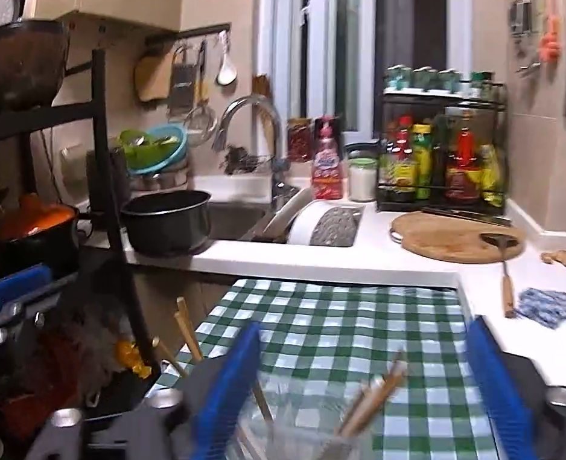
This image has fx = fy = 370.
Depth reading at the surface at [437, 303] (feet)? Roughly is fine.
Roughly 2 ft from the viewpoint.
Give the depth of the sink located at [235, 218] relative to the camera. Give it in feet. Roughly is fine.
The sink located at [235, 218] sits about 4 ft away.
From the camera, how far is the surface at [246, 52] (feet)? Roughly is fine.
Roughly 4 ft.
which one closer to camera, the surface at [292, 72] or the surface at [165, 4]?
Should be the surface at [165, 4].
